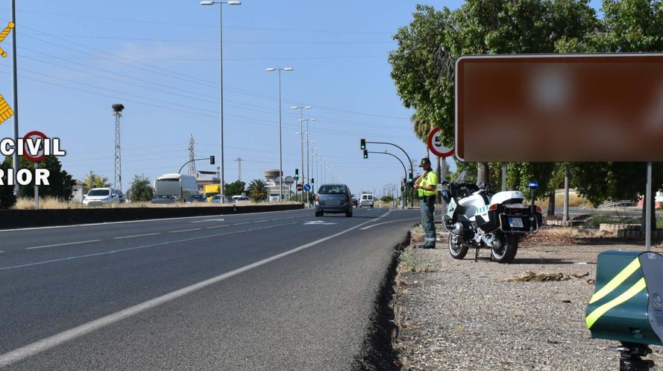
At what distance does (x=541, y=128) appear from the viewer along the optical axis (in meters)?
3.53

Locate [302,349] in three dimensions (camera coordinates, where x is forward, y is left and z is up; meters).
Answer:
(6.08, 0.21, -1.16)

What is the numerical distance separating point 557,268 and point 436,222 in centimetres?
1864

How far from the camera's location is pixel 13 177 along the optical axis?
30640 mm

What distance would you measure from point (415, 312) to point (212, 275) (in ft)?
12.1

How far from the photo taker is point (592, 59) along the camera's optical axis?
358 centimetres

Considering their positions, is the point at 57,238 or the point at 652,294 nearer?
the point at 652,294

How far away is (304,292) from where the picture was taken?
9.61 metres

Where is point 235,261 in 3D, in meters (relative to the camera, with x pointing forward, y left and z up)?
(13.61, 1.52, -1.20)

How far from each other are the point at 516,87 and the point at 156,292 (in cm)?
642

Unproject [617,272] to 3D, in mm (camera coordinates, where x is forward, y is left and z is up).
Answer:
(2356, -767, -235)

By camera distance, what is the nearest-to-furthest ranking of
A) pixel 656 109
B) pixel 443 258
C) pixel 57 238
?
1. pixel 656 109
2. pixel 443 258
3. pixel 57 238

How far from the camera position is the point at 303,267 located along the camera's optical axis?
12.8m

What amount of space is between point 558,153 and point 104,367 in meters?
3.16

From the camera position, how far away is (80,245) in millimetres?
17487

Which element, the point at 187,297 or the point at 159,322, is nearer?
the point at 159,322

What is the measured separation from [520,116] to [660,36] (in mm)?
15761

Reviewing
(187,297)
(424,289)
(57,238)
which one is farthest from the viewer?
(57,238)

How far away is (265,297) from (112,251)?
740 centimetres

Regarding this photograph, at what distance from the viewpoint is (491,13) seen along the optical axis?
837 inches

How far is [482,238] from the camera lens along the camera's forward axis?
553 inches

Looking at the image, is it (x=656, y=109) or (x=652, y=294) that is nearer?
(x=652, y=294)

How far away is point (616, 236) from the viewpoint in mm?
22041
